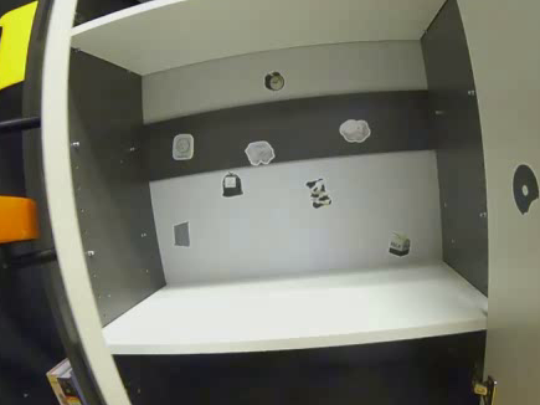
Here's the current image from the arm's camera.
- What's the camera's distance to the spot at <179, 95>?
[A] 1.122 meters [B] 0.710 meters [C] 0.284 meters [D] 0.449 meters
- B
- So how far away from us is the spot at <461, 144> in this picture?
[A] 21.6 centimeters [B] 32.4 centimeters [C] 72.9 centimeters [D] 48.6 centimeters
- D
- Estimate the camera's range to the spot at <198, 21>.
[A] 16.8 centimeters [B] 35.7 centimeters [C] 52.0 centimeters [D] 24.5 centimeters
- C
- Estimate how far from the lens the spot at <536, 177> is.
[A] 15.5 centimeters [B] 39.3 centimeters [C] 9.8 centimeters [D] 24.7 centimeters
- D
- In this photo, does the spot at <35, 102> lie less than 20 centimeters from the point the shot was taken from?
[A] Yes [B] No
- B
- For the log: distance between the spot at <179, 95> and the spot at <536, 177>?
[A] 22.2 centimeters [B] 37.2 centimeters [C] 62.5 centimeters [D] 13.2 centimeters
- C
